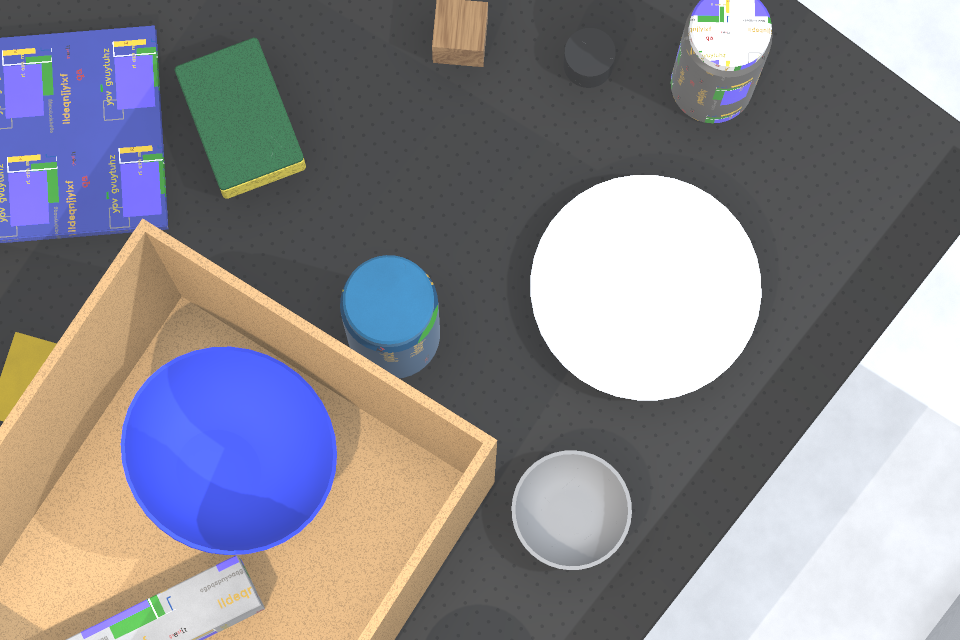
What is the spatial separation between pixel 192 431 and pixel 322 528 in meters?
0.128

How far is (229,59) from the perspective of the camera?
1.905 m

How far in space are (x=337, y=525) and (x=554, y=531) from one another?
0.562ft

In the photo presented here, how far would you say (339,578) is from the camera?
1850 mm

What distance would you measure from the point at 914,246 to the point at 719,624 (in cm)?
83.2

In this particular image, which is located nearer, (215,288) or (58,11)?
(215,288)

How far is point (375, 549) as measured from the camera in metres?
1.855

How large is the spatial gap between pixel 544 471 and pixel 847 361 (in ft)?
0.857

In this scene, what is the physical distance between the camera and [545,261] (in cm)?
188.6

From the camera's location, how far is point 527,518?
1852 millimetres

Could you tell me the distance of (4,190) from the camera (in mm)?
1904

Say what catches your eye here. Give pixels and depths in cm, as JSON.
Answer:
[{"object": "plate", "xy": [645, 287], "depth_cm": 189.8}, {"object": "bowl", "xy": [571, 510], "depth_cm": 186.1}]

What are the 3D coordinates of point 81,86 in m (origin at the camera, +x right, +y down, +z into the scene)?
(-0.325, -0.191, 1.922)

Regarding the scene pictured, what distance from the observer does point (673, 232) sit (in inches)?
75.04

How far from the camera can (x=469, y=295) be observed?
1.900 m

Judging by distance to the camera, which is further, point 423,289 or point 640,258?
point 640,258

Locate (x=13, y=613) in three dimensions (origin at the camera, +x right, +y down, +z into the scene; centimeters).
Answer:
(-36.5, 23.0, 184.4)
